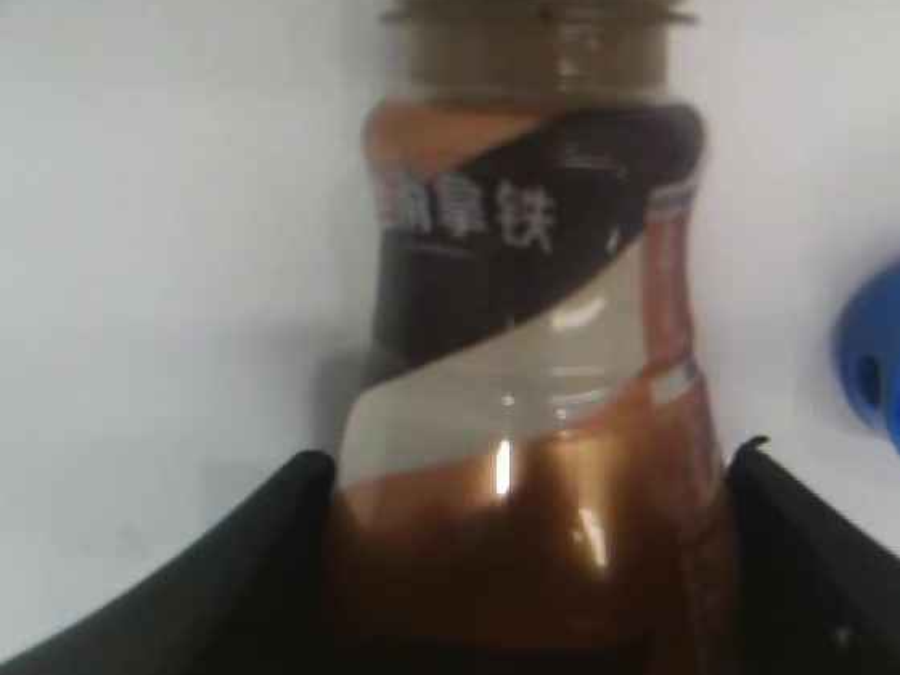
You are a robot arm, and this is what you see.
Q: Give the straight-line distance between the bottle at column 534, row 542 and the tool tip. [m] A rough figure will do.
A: 0.04
